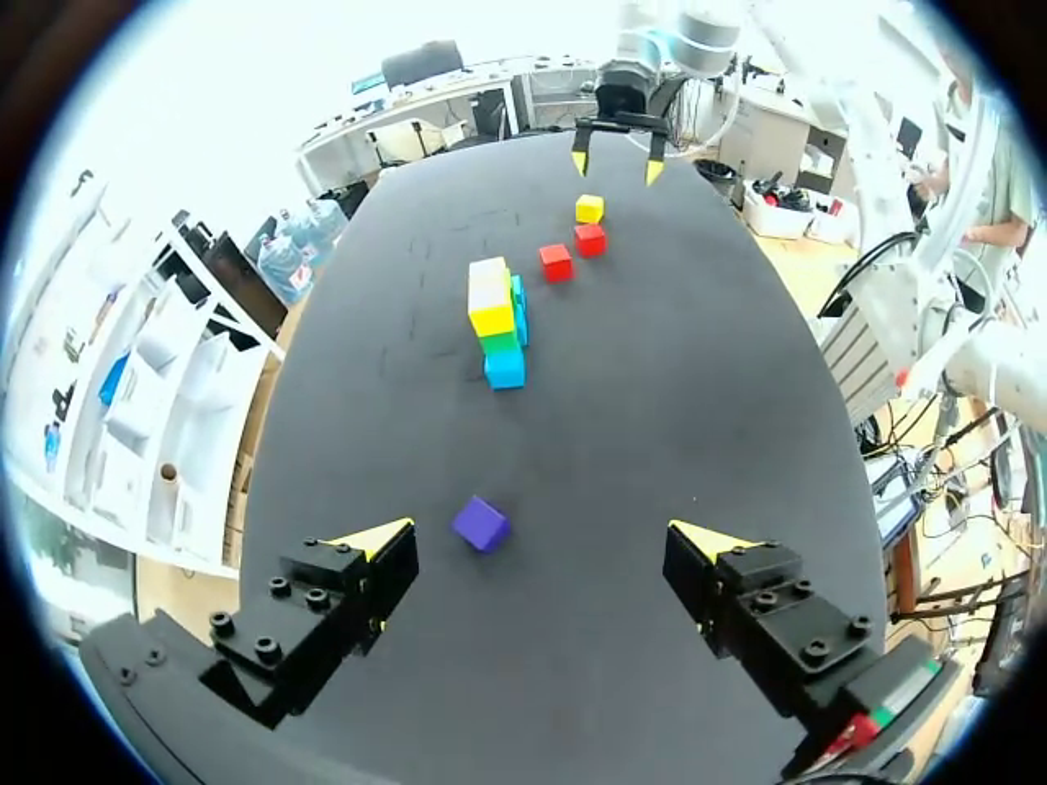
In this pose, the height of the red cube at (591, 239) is 3cm.
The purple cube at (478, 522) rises 3cm from the table.
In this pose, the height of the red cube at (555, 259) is 3cm.
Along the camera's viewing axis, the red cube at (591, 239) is 37cm out.
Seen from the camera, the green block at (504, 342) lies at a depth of 29cm.
